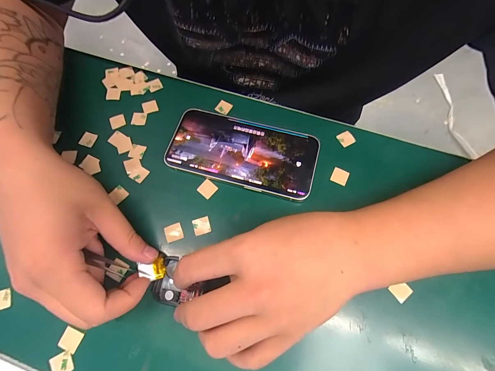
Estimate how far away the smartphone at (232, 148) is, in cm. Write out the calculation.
Edge pixels: (173, 136), (314, 172)
Real span across the view ≈ 14.7 cm
Span in pixels = √((314 - 173)² + (172 - 136)²) = 146 px
Focal length ≈ 260 px
Distance = focal length · real span / span in pixels = 260 · 14.7 / 146 = 26.2 cm
